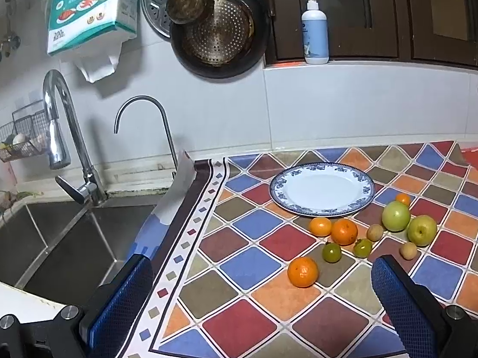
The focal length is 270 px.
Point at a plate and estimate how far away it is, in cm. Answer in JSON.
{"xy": [313, 188], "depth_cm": 55.0}
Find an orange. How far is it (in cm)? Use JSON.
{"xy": [302, 272], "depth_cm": 31.9}
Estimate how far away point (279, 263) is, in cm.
37.4
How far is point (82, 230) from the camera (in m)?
0.536
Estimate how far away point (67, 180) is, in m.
0.725
